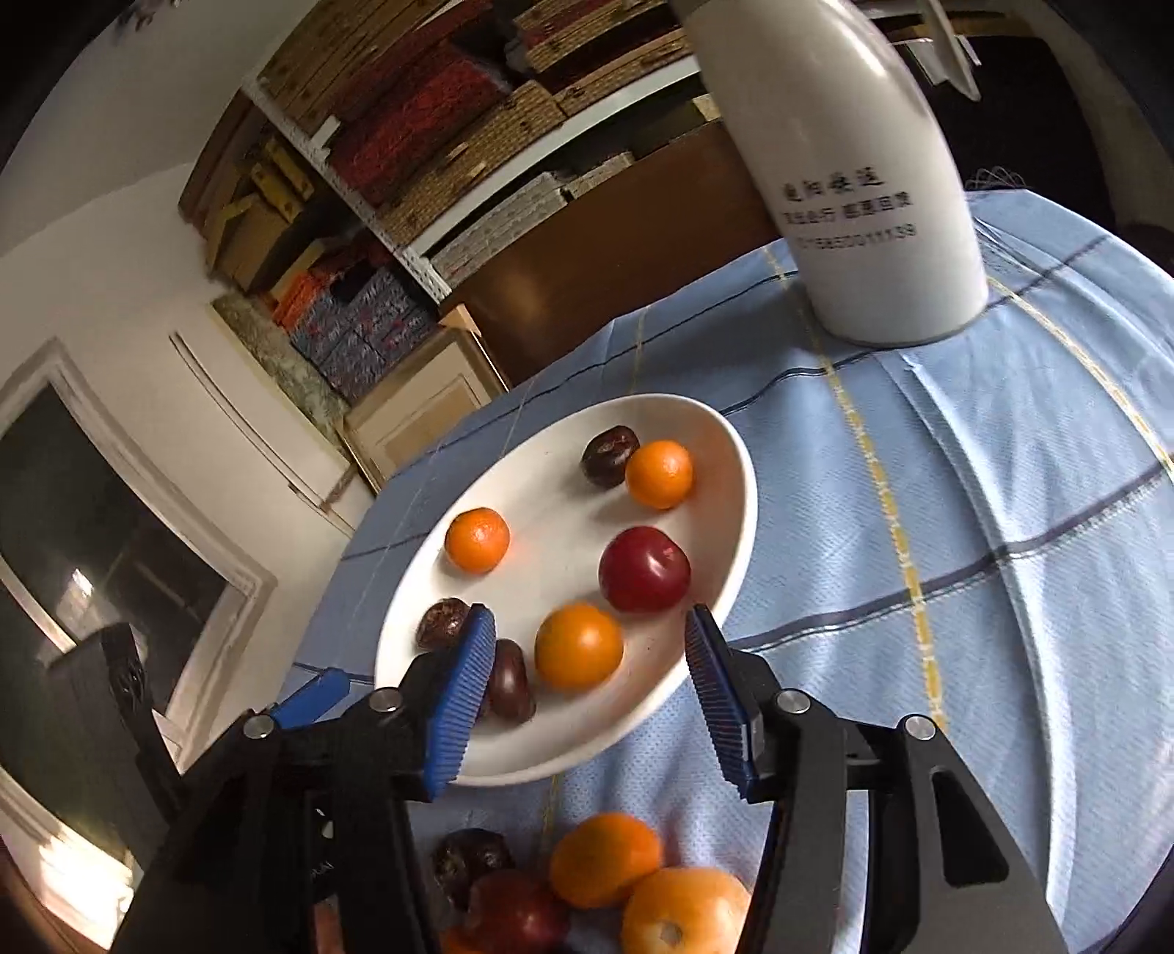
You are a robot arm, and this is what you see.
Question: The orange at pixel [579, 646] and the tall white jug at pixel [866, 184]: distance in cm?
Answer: 26.7

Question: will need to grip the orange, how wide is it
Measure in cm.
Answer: 3.7

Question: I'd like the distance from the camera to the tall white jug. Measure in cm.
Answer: 15.7

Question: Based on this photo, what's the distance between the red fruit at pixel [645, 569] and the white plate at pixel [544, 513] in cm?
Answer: 14.5

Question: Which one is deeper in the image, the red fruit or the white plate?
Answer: white plate

